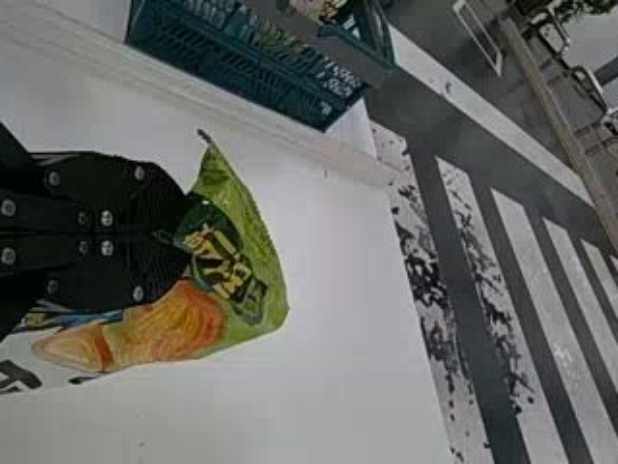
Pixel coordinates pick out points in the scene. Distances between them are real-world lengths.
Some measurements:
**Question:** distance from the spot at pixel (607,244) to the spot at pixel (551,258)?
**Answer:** About 7.8 ft

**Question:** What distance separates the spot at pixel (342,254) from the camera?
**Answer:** About 1.8 ft

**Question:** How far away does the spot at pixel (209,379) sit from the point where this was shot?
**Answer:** About 1.2 ft

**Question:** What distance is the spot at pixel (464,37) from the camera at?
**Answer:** About 16.4 ft

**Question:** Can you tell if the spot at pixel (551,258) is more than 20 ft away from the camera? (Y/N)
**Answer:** N

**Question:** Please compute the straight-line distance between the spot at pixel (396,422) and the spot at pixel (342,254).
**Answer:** About 0.7 ft

